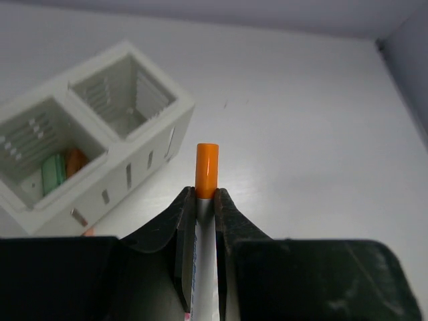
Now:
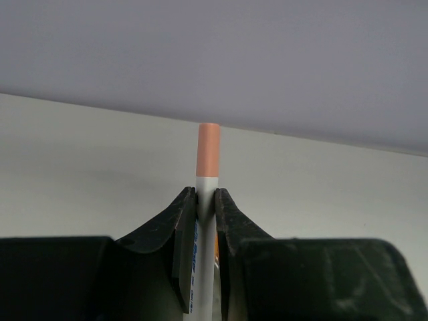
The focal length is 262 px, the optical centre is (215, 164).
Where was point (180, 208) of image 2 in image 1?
on the gripper
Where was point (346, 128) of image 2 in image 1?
[241, 15]
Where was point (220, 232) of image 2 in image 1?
on the gripper
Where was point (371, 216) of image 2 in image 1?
[260, 84]
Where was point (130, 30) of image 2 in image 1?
out of view
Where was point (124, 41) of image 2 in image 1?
out of view
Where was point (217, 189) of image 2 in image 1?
on the gripper
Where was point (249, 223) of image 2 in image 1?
on the gripper
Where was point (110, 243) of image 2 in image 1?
on the gripper
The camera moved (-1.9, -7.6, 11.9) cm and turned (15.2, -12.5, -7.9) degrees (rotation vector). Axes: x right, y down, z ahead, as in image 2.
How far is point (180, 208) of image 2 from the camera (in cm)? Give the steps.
Same point in image 1: it moves with the camera, so can't triangulate
Depth: about 10.7 cm
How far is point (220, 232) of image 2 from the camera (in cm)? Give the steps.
Same point in image 1: it moves with the camera, so can't triangulate
Depth: about 8.4 cm
